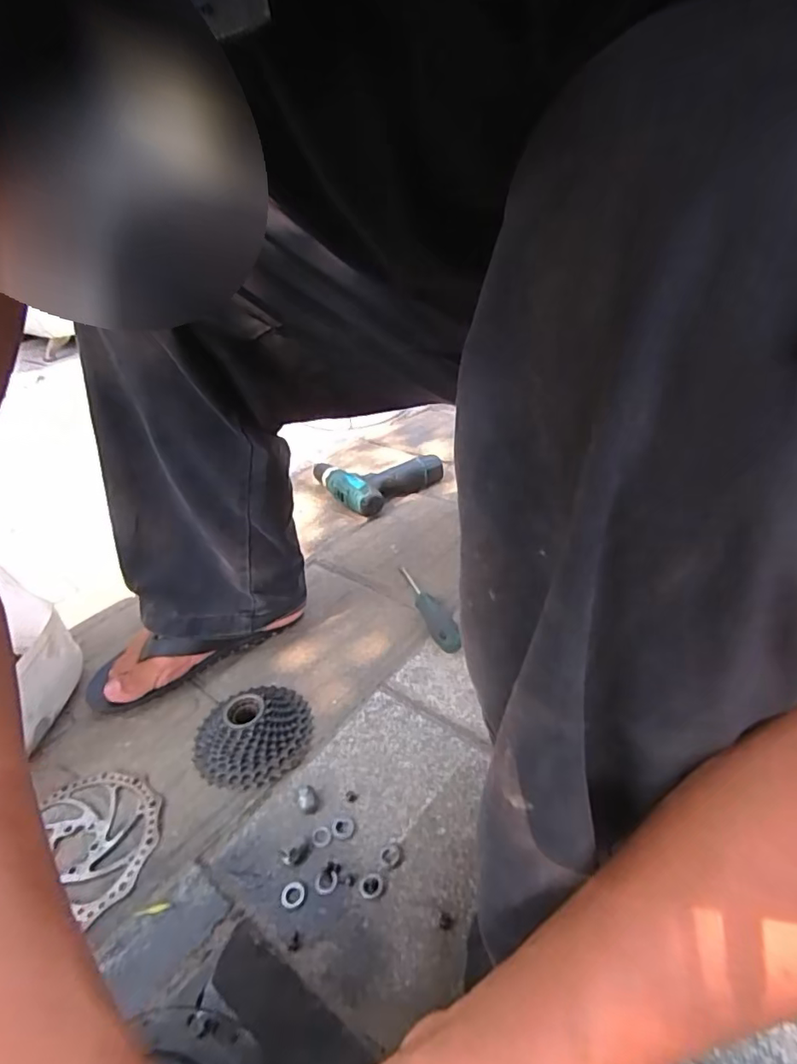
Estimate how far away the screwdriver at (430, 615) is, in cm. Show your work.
Edges: (403, 567), (443, 651)
Real size parallel to the image plane ~ 12.3 cm
Size in the image = sqrt((443 - 403)**2 + (651 - 567)**2) = 93 px
Focal length ~ 540 px
Depth = focal length * real size / size in the image = 540 * 12.3 / 93 = 71.4 cm
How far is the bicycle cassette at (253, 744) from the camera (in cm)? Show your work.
Edges: (194, 738), (312, 738)
Real size parallel to the image plane ~ 12.4 cm
Size in the image = 312 - 194 = 118 px
Depth = focal length * real size / size in the image = 540 * 12.4 / 118 = 56.7 cm
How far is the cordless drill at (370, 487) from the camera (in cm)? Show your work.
Edges: (314, 477), (443, 468)
Real size parallel to the image plane ~ 23.8 cm
Size in the image = sqrt((443 - 314)**2 + (477 - 468)**2) = 129 px
Depth = focal length * real size / size in the image = 540 * 23.8 / 129 = 99.6 cm
